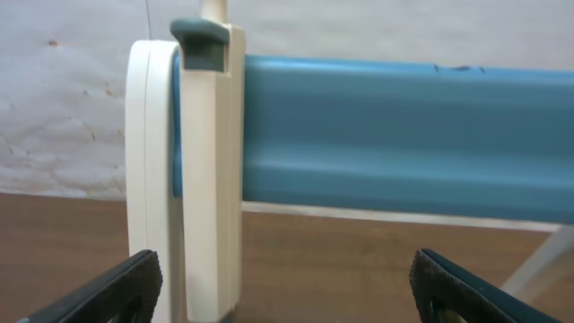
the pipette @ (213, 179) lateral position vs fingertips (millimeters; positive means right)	-31
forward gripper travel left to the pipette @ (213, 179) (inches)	1.2
